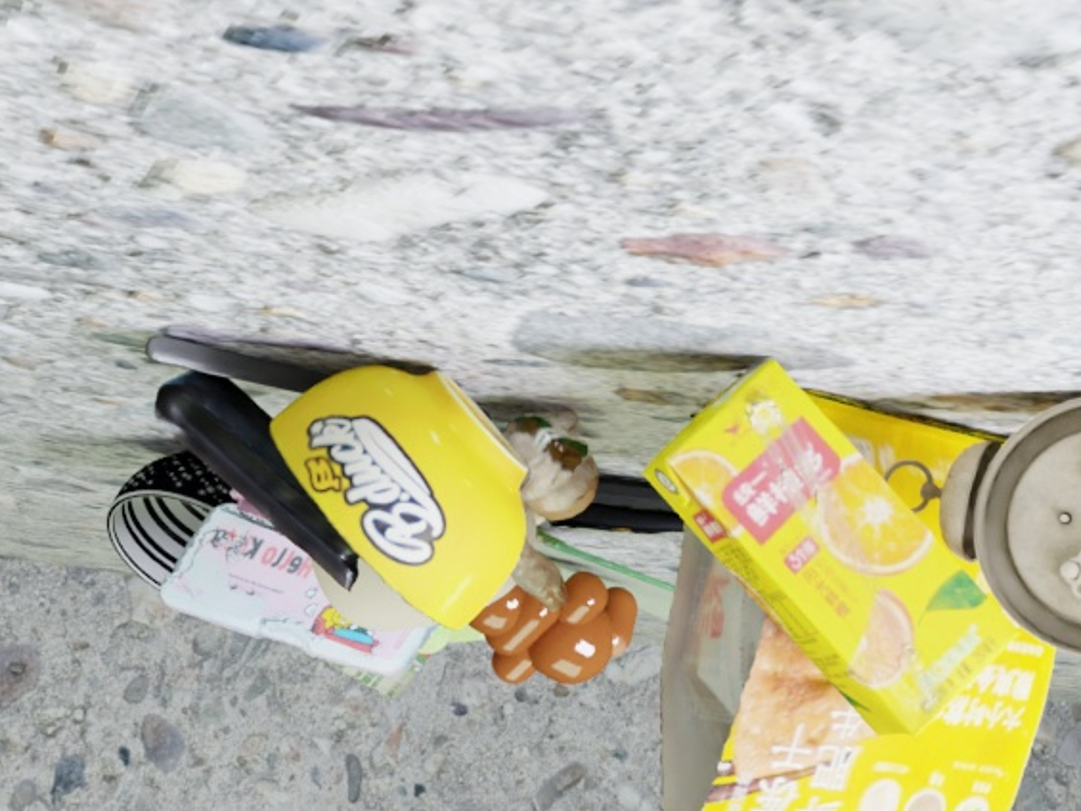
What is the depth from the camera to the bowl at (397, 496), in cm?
72.6
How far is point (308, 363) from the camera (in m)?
0.757
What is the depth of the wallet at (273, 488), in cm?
75.5
